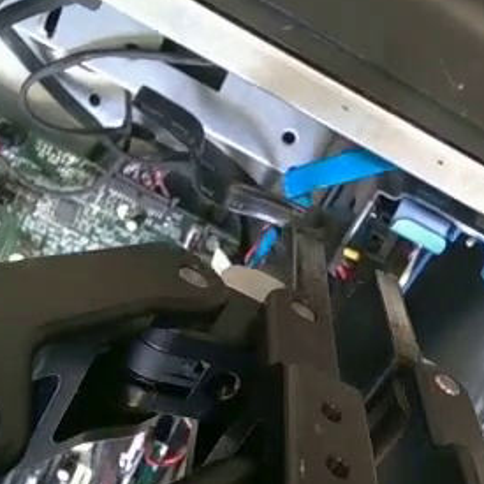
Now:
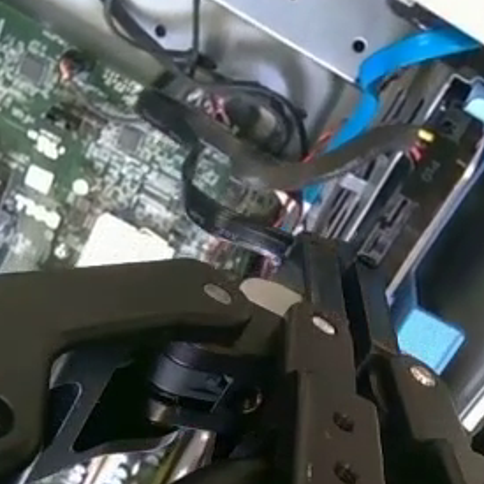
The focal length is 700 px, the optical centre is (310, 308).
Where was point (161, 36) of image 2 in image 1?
[94, 105]
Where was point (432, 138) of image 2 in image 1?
[357, 257]
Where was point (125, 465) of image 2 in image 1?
out of view
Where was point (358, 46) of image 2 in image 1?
[288, 138]
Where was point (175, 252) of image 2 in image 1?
hidden
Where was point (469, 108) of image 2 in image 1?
[395, 227]
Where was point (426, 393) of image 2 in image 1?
on the gripper
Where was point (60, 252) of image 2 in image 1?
hidden
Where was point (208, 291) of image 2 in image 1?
on the gripper
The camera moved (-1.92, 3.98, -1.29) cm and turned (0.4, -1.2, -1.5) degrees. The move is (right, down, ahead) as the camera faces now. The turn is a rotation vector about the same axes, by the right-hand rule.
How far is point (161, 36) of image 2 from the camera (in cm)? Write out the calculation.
Match in image 1: (94, 105)
Lens distortion: small
Corrected for the turn = (94, 105) rotated by (-0.4, 1.2, 1.5) degrees = (116, 106)
Disparity in y = 106 - 36 = 70 px
Pixels from centre = 106 - 308 = -202 px
Depth = (focal length * move down - pixels from centre * move ahead) / disparity = (700 * 3.98 - (-202) * (-1.29)) / 70 = (2786 - 260.58) / 70 = 2525.42 / 70 = 36.1 cm
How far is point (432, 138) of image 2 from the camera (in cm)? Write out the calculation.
Match in image 1: (357, 257)
Lens distortion: small
Corrected for the turn = (357, 257) rotated by (-0.4, 1.2, 1.5) degrees = (373, 263)
Disparity in y = 263 - 138 = 125 px
Pixels from centre = 263 - 308 = -45 px
Depth = (focal length * move down - pixels from centre * move ahead) / disparity = (700 * 3.98 - (-45) * (-1.29)) / 125 = (2786 - 58.05) / 125 = 2727.95 / 125 = 21.8 cm
